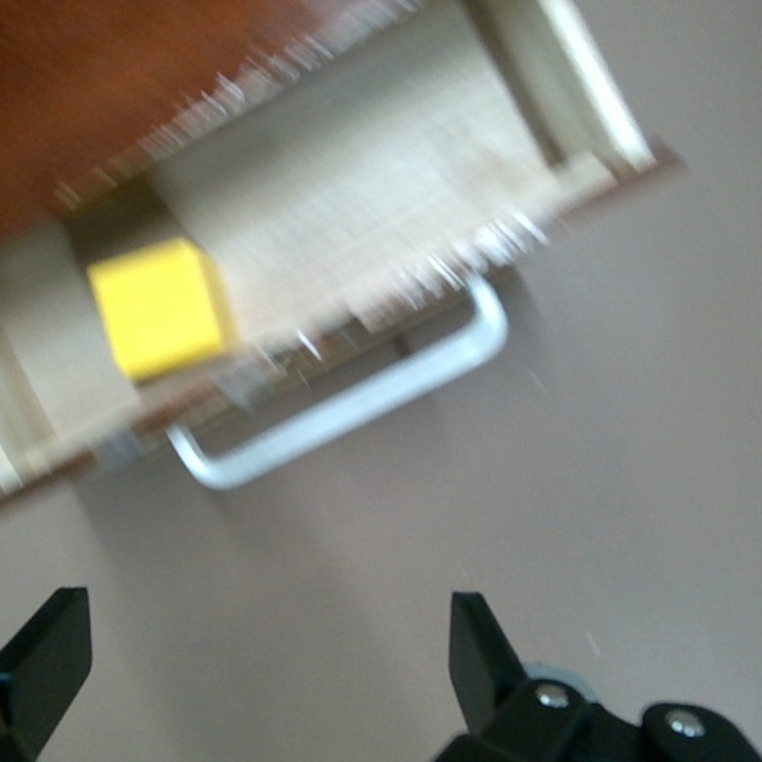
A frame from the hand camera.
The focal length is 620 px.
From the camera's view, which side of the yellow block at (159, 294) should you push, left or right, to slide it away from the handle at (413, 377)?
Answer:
right
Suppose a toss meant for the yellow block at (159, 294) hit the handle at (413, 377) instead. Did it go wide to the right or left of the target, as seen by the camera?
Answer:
right
